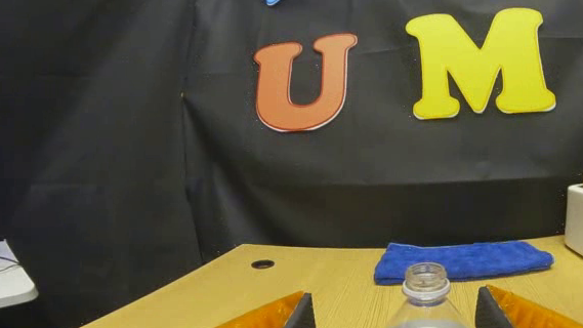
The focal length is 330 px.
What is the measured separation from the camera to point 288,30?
2.762 feet

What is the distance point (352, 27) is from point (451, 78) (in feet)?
0.967

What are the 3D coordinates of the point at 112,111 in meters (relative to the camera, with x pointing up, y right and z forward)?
(0.159, -0.525, 0.827)

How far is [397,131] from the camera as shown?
0.669 meters

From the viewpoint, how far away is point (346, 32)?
0.751m

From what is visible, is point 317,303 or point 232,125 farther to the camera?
point 232,125

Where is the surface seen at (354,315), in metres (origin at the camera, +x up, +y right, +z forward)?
(-0.239, 0.073, 0.408)

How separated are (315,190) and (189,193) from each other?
411 mm

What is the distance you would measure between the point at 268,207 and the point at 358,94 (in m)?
0.376

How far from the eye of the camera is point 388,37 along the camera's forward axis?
692 mm

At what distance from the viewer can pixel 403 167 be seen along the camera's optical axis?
2.160 feet

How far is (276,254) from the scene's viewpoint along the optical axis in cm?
72.1

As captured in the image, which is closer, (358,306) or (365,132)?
(358,306)

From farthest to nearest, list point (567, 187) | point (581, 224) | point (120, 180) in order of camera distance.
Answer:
1. point (120, 180)
2. point (567, 187)
3. point (581, 224)

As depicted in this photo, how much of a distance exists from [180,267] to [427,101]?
0.829 metres

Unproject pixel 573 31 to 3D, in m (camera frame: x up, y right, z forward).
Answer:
(0.361, 0.611, 0.481)

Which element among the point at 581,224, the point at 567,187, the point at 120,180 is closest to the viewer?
the point at 581,224

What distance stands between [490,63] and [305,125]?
0.453m

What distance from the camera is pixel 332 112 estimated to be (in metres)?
0.746

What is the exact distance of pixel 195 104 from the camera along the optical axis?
0.939 metres

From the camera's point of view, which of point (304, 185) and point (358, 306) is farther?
point (304, 185)

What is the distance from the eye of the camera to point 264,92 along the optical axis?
2.762 ft

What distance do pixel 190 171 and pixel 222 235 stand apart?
22.4cm
